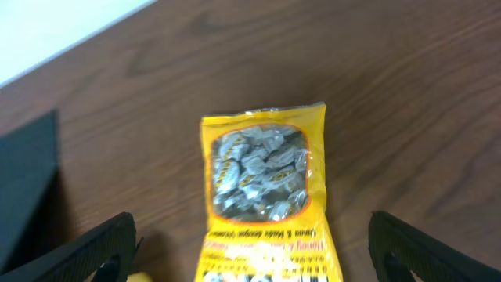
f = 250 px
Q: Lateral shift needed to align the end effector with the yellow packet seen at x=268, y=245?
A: Right by 0.6 inches.
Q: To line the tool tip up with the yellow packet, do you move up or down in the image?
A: Down.
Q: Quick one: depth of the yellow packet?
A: Roughly 7.0 inches.
